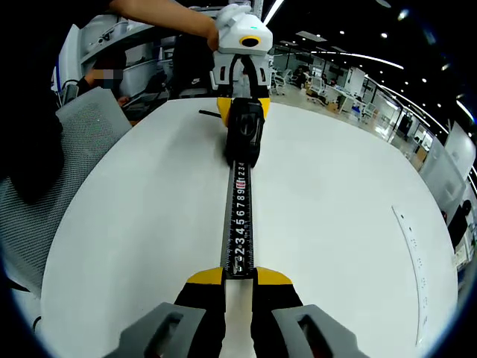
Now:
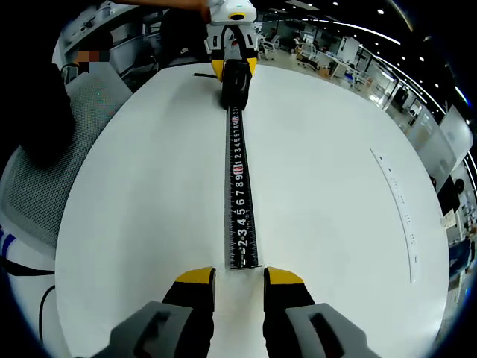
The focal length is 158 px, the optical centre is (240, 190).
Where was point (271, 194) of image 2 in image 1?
hidden
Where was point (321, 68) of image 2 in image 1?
[330, 103]
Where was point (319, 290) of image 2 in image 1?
out of view
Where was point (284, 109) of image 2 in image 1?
[300, 163]
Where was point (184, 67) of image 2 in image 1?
[190, 101]
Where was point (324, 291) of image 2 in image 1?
out of view
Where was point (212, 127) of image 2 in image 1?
[211, 190]
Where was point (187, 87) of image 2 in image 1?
[190, 127]
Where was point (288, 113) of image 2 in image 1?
[305, 169]
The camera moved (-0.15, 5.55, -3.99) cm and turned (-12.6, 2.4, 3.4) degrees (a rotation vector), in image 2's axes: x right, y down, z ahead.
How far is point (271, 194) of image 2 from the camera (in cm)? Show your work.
Same point in image 1: hidden, so can't triangulate
Estimated depth ≈ 17.0 cm
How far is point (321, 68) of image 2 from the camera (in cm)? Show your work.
Same point in image 1: (330, 103)
Lens distortion: too large to triangulate
Estimated depth ≈ 293.0 cm
